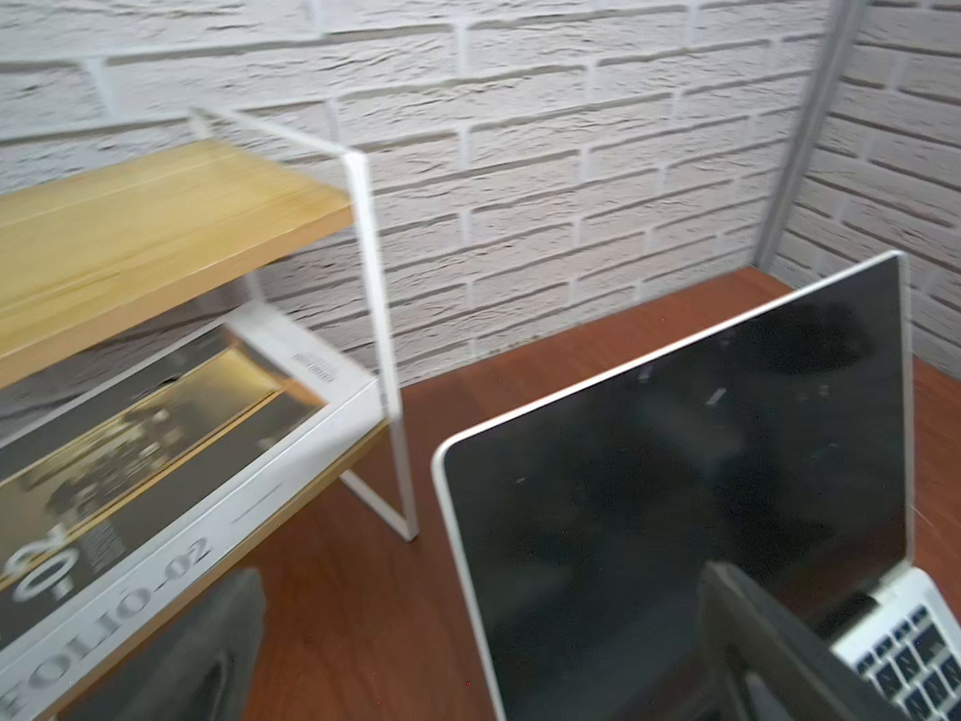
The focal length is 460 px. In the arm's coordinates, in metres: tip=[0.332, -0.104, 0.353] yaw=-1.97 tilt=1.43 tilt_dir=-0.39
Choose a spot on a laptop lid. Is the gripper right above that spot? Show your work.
Laptop lid: at (733, 448)
Spot straight below the gripper: below the picture
Gap right in the picture ≈ 0.125 m
Gap up in the picture ≈ 0.109 m
Picture right, in the arm's axes = (cos(yaw), sin(yaw)) = (cos(-1.97), sin(-1.97)) = (-0.389, -0.921)
Picture up, in the arm's axes = (-sin(yaw), cos(yaw)) = (0.921, -0.389)
Move = gap right × picture right + gap up × picture up = 0.125 × (-0.389, -0.921) + 0.109 × (0.921, -0.389) = (0.052, -0.158) m
Goal = tip + move = (0.332, -0.104) + (0.052, -0.158) = (0.384, -0.262) m
Distance to move = √(0.052² + (-0.158)²) = 0.166 m
Lined up (within 0.02 m)? 0.166 ≥ 0.02, so no
